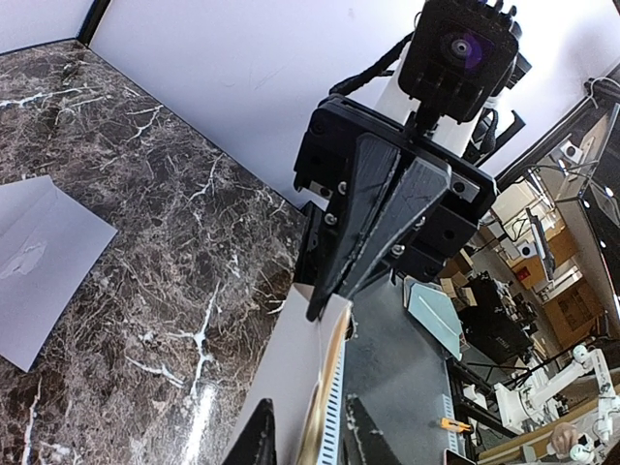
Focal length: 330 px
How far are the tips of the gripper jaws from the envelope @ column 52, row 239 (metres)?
Around 0.368 m.

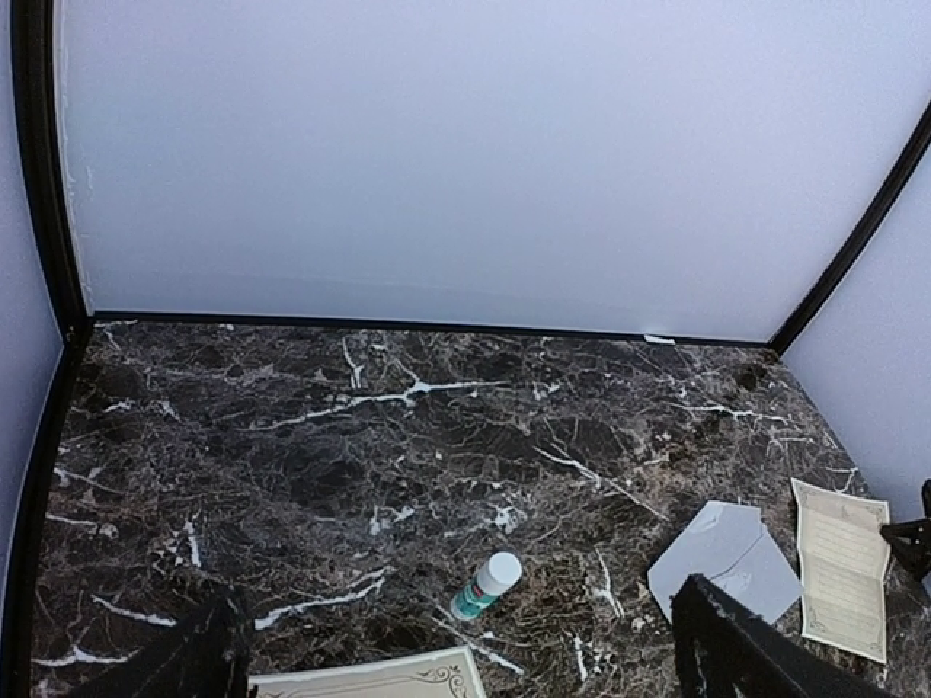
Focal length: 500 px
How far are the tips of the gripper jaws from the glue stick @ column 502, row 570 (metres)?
Around 0.227 m.

